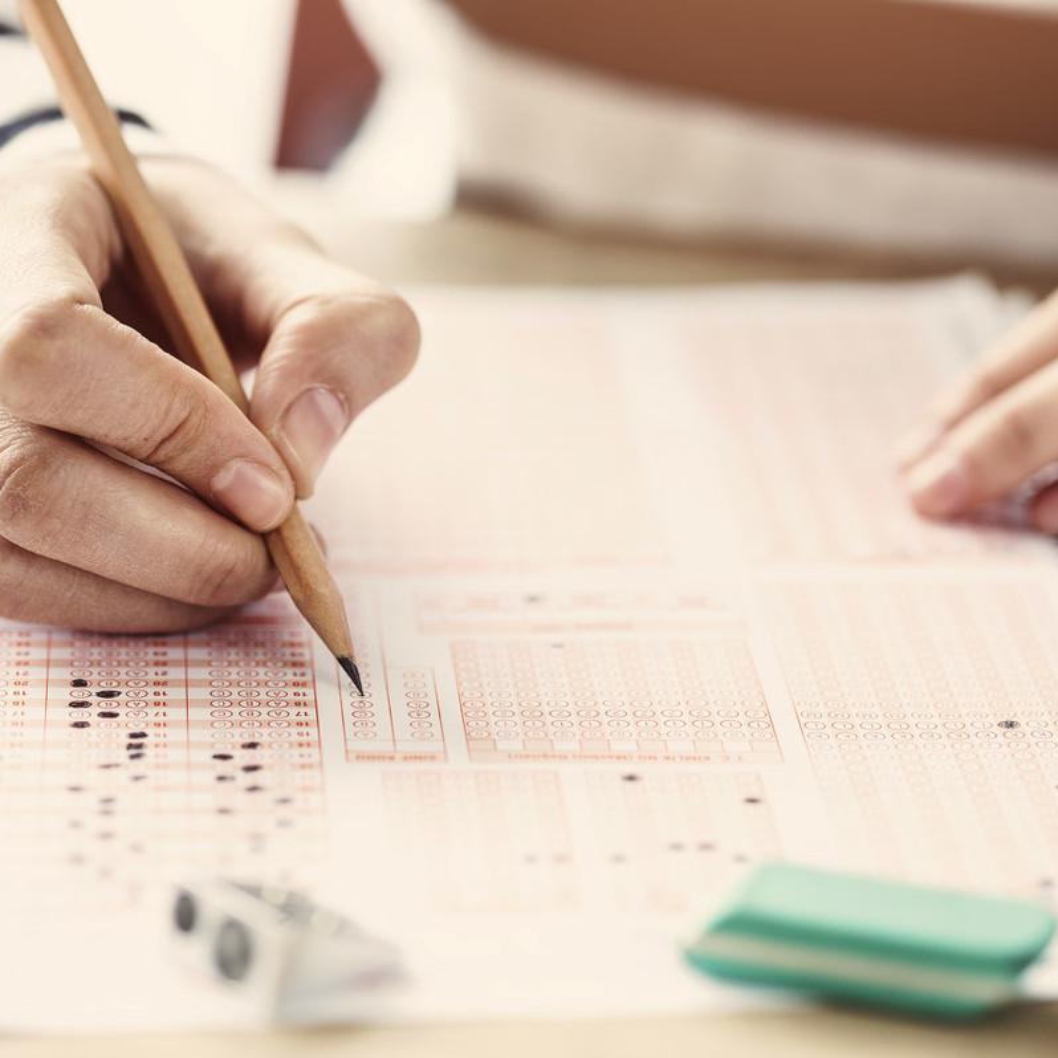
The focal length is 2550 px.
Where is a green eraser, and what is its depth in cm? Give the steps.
Location: (873, 940)
Edges: (700, 931), (1038, 953)
Size in pixels = √((1038 − 700)² + (953 − 931)²) = 339 px
True size ≈ 4.5 cm
Distance = focal length × true size ÷ size in pixels = 2550 × 4.5 ÷ 339 = 33.8 cm
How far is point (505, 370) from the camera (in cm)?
49.9
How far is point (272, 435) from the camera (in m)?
0.399
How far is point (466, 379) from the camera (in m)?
0.494
